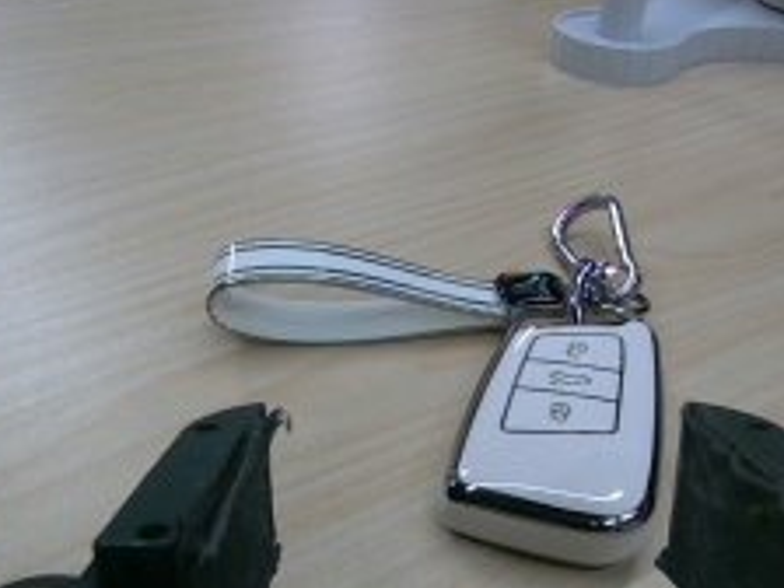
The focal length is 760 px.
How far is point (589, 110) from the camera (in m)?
0.311
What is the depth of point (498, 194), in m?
0.254
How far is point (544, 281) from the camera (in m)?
0.195
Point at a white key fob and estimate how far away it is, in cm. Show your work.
Position in the image: (554, 467)
Edges: (469, 411), (657, 454)
Apparent span = √((657 − 469)² + (454 − 411)²) = 193 px
Real span ≈ 3.8 cm
Distance = focal length × real span / apparent span = 760 × 3.8 / 193 = 15.0 cm
